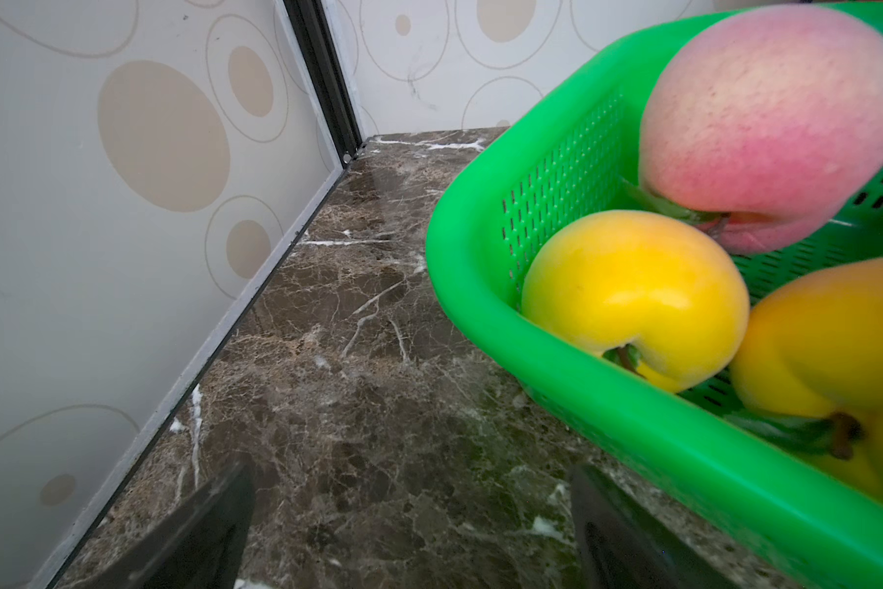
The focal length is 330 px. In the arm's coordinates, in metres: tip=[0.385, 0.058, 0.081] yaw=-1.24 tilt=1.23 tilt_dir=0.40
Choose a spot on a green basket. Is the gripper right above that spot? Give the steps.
Green basket: at (547, 174)
Spot straight below the gripper: (439, 532)
Error right in the image ≈ 0.075 m
Error up in the image ≈ 0.133 m
Image right, in the arm's axes = (cos(yaw), sin(yaw)) = (cos(-1.24), sin(-1.24)) = (0.325, -0.946)
Image up, in the arm's axes = (-sin(yaw), cos(yaw)) = (0.946, 0.325)
Move = error right × image right + error up × image up = 0.075 × (0.325, -0.946) + 0.133 × (0.946, 0.325) = (0.150, -0.028) m
Target = tip + move = (0.385, 0.058) + (0.150, -0.028) = (0.535, 0.030) m
Distance to move = √(0.150² + (-0.028)²) = 0.153 m
Lined up (within 0.02 m)? 0.153 ≥ 0.02, so no
